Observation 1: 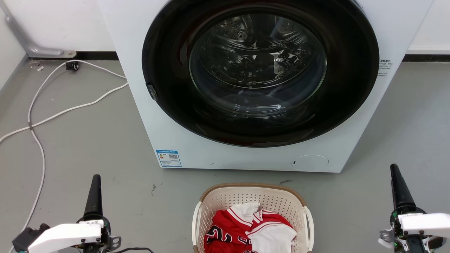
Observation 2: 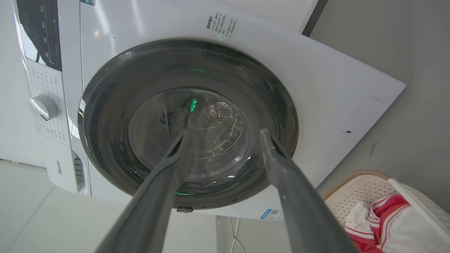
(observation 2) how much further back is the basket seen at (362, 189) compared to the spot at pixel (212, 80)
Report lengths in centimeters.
7.3 centimeters
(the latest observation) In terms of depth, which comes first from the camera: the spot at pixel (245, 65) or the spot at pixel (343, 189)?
the spot at pixel (245, 65)
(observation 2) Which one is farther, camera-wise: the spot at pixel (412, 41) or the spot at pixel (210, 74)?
the spot at pixel (412, 41)
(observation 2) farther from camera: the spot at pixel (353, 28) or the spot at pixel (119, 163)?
the spot at pixel (353, 28)
